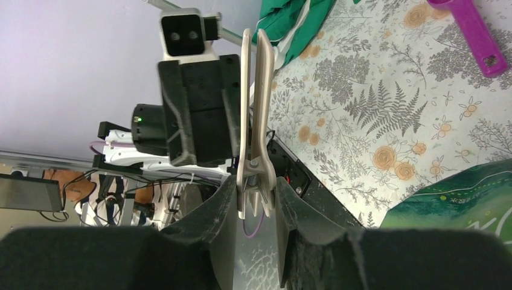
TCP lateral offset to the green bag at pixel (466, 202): Right by 17.9 cm.
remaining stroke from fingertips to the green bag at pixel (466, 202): 2.4 cm.
